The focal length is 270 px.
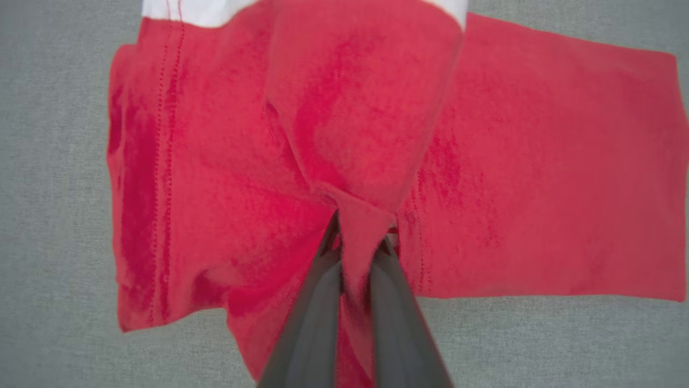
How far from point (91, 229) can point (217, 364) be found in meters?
0.130

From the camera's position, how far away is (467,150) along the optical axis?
0.555 ft

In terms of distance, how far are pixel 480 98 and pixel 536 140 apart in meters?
0.046

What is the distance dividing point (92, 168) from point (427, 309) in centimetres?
25.7

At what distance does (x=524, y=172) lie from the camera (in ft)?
0.556

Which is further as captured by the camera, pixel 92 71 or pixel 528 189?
pixel 92 71

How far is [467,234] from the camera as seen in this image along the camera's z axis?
16.4 centimetres

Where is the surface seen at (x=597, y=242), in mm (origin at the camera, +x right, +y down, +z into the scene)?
(167, 33, 169)

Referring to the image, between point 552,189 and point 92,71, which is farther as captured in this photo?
point 92,71

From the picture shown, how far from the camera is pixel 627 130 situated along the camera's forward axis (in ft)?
0.572

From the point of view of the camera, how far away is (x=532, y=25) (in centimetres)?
20.3

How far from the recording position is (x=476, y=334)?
0.177m

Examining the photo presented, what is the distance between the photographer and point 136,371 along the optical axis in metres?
0.178

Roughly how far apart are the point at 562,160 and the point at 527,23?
0.380 feet

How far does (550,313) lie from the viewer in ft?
0.592

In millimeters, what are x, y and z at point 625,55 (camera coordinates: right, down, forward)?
(207, -100, 183)
